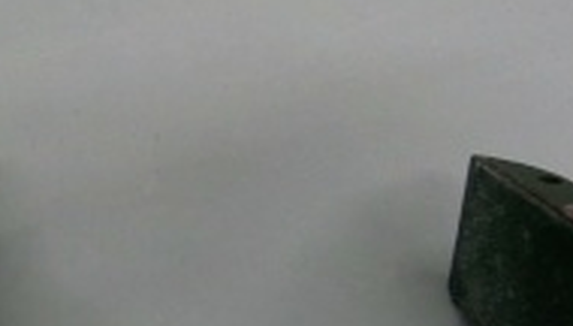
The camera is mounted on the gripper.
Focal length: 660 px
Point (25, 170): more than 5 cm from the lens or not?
Yes.

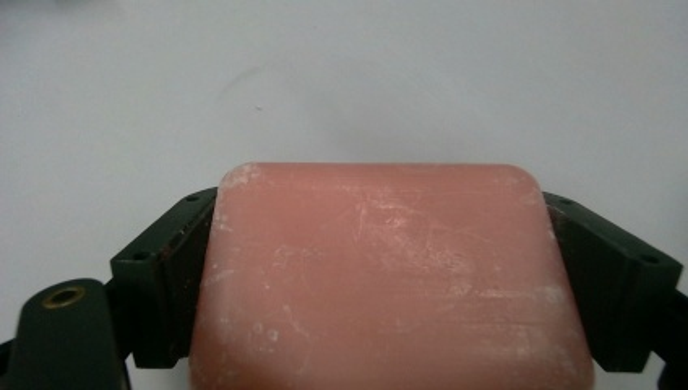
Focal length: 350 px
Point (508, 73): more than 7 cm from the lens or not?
Yes.

